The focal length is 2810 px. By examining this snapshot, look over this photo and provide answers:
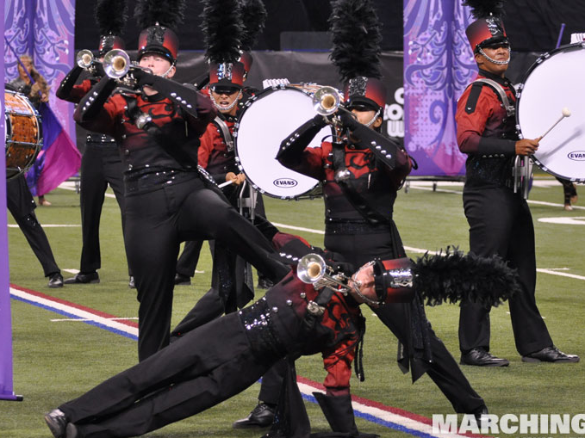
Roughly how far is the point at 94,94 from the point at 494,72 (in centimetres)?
380

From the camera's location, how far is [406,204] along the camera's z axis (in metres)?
37.5

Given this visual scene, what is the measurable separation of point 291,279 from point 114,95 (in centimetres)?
203

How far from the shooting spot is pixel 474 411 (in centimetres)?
1229

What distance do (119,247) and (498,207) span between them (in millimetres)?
12300

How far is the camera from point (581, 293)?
21354 millimetres

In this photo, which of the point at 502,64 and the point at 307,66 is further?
the point at 307,66

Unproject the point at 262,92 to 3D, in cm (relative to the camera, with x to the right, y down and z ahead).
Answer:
(-19, -78, 1725)

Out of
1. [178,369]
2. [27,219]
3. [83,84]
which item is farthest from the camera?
[27,219]

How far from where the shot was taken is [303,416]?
11.3 meters

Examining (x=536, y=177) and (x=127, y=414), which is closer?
(x=127, y=414)

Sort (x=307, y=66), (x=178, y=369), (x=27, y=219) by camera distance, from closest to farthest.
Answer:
(x=178, y=369) < (x=27, y=219) < (x=307, y=66)

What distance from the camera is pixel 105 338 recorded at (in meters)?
16.8

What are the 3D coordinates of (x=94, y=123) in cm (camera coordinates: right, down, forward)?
(-90, -43, 1271)

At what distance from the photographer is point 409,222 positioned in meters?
32.3

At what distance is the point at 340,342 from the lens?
1138 cm

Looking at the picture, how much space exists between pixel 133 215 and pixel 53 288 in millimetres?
8966

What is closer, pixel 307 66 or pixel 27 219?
pixel 27 219

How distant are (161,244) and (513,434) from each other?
1828 mm

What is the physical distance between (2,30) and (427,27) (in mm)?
28107

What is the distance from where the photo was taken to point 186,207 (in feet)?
41.2

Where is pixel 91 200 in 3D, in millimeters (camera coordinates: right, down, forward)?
(-1583, -149, 22143)

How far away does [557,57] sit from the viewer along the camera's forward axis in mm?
15579
